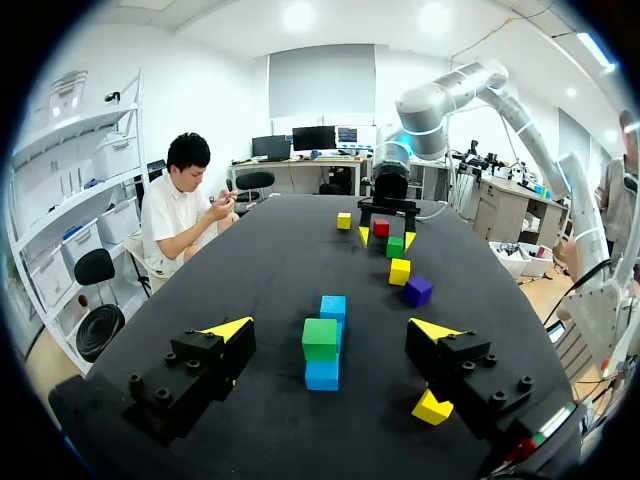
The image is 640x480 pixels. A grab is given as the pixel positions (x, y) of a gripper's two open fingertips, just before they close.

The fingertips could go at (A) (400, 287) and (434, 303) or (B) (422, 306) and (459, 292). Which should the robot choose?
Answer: A

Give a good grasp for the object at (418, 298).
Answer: [[403, 287], [430, 305]]

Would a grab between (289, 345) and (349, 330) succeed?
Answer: Yes

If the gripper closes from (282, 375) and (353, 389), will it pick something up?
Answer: No

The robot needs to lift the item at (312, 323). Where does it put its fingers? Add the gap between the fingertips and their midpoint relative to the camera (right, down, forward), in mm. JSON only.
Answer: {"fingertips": [[295, 357], [349, 357]], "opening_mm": 53, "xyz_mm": [-8, 111, 184]}

